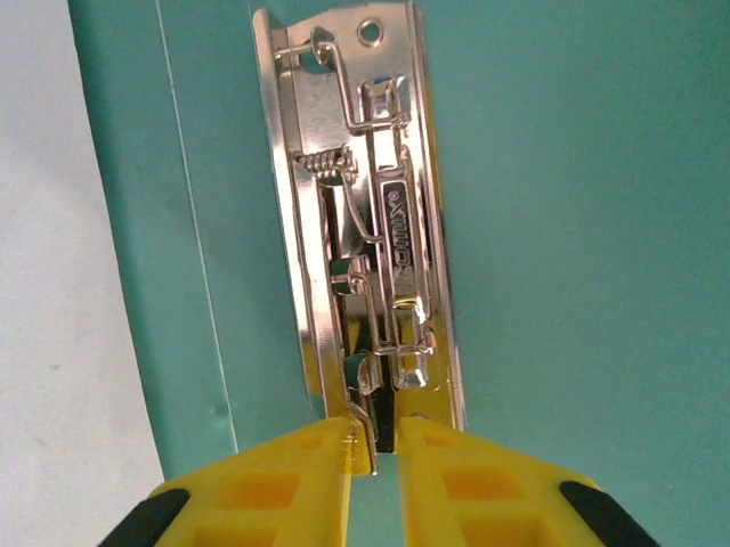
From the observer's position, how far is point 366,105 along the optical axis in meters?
0.096

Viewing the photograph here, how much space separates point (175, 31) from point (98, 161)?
1.32 inches

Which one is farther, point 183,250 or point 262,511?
point 183,250

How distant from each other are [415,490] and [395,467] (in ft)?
0.148

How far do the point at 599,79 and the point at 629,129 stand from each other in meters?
0.013

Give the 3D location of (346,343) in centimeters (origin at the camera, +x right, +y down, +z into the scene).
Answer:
(-0.4, 1.6, 10.0)

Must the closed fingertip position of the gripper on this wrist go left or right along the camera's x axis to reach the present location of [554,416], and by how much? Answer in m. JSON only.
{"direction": "right", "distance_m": 0.043}

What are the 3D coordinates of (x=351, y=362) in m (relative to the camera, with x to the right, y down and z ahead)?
(-0.003, 0.020, 0.098)

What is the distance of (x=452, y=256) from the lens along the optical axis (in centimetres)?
10.2

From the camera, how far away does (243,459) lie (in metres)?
0.073

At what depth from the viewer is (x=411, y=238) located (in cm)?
9.7

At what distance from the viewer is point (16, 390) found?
106 mm

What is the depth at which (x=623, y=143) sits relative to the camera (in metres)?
0.099

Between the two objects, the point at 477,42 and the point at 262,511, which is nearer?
the point at 262,511

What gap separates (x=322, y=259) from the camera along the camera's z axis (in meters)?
0.098

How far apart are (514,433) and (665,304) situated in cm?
4.6

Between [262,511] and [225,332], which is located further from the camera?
[225,332]

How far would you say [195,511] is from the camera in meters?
0.058

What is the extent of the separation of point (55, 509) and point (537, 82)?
0.152 metres

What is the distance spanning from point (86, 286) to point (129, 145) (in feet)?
0.112

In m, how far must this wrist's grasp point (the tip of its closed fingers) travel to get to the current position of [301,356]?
0.025

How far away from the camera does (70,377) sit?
0.105 meters

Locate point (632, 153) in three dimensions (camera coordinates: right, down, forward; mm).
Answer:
(60, -27, 100)

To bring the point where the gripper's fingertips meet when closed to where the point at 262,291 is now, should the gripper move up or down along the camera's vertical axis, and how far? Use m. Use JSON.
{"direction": "up", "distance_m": 0.031}

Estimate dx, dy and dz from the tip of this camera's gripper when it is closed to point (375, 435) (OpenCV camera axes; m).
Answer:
(0.001, 0.002, 0.009)
